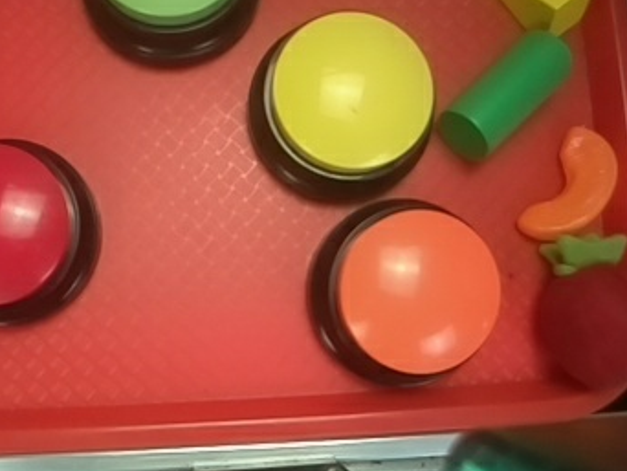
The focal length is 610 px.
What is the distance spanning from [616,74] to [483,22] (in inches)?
2.67

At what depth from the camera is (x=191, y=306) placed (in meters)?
0.28

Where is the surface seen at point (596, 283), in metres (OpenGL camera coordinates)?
(0.126, -0.021, -0.283)

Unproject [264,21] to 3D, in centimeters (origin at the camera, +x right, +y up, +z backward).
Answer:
(-2.3, 10.4, -30.5)

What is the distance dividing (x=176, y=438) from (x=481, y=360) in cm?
14.7

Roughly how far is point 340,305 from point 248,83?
0.12 meters

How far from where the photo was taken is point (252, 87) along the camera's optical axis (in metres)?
0.29

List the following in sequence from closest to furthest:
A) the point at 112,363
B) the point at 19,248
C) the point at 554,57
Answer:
1. the point at 19,248
2. the point at 112,363
3. the point at 554,57

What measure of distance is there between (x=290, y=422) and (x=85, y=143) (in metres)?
0.16

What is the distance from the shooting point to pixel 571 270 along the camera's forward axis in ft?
0.97

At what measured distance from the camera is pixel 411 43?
27.7 cm

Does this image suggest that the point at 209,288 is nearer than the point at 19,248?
No

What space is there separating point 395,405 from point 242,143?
141 mm

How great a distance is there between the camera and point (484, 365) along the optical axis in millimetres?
293

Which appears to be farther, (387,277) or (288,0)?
(288,0)

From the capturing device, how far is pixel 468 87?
29.6 cm

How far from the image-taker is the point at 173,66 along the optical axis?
294 mm

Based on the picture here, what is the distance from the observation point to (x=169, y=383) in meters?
0.27

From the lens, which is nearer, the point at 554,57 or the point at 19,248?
the point at 19,248

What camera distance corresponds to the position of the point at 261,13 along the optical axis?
306mm

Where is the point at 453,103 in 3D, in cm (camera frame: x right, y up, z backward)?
(6.3, 5.9, -29.1)

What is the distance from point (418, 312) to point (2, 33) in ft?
0.77

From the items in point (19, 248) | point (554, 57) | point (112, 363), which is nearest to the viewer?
point (19, 248)
